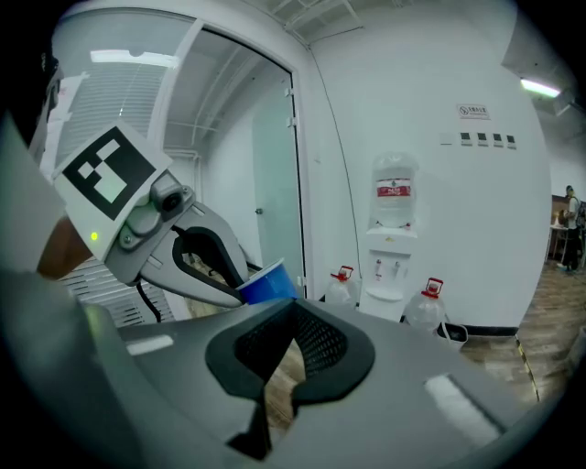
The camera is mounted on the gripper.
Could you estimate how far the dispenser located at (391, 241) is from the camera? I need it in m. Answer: Roughly 0.693 meters
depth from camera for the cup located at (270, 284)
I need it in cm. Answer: Roughly 13.1 centimeters
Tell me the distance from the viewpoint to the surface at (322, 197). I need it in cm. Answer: Roughly 123.0 centimeters
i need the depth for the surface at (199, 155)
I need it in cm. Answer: Roughly 314.6 centimeters
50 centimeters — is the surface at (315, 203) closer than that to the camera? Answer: No
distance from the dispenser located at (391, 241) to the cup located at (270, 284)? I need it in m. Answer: Roughly 0.803 meters
